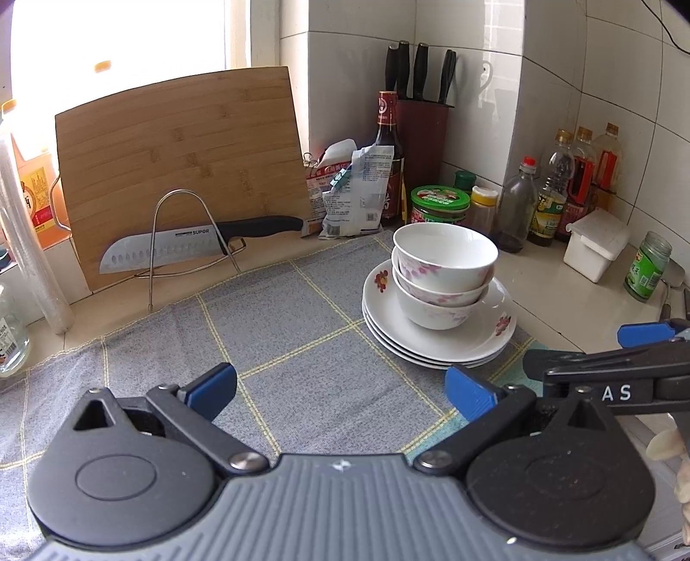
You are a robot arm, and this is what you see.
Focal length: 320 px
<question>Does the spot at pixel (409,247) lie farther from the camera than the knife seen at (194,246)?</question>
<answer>No</answer>
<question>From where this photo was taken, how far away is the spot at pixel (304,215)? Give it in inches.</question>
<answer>19.2</answer>
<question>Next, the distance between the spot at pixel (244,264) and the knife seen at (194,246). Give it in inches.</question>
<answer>3.7</answer>
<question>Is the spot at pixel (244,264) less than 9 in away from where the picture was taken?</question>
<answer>No</answer>
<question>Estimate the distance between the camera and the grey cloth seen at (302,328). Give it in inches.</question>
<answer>14.9</answer>
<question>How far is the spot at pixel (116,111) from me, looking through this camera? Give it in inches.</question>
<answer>11.6</answer>
